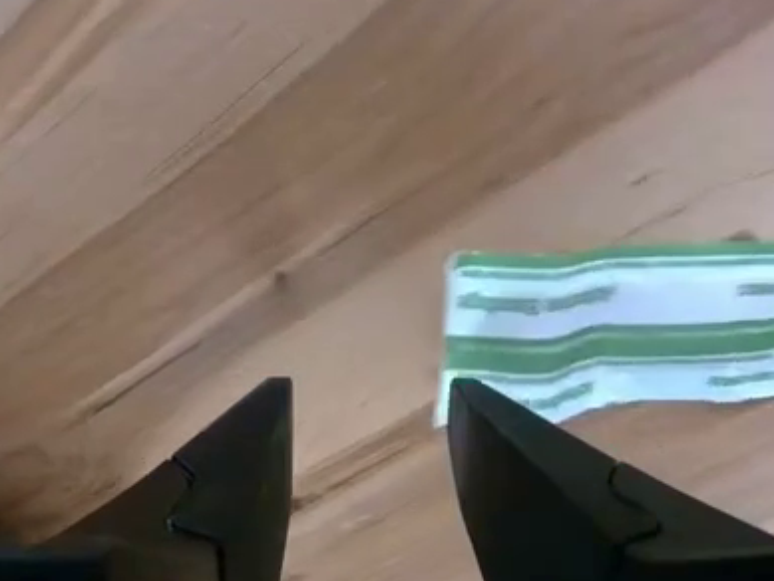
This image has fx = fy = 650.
In the end effector frame, the vertical misalignment between the approach axis and the long green-white bandage packet seen at [725, 323] is 1 cm up.
To center on the long green-white bandage packet seen at [725, 323], the arm must translate right.
For the fingertips to be even with the long green-white bandage packet seen at [725, 323], the arm must advance 2 cm.
